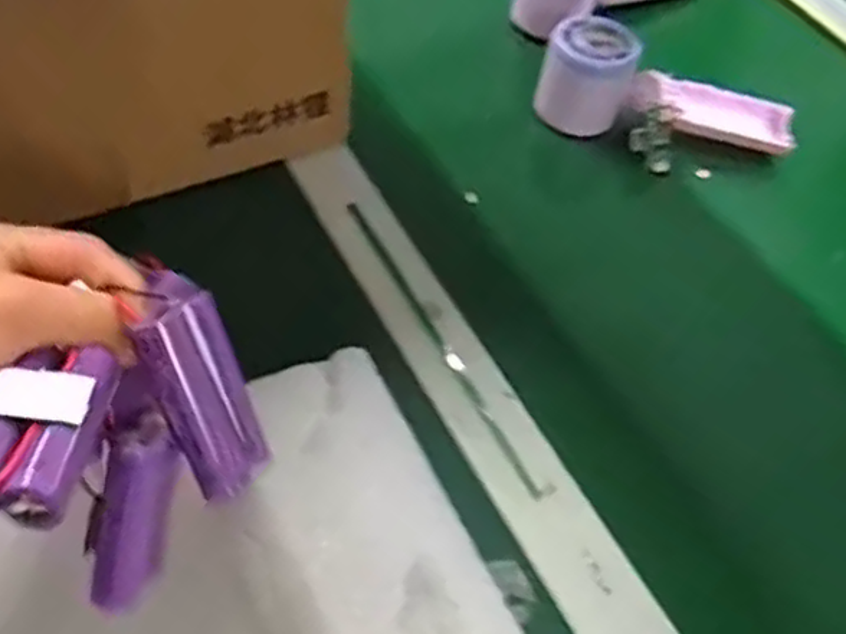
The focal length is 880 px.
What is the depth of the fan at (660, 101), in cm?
57.3
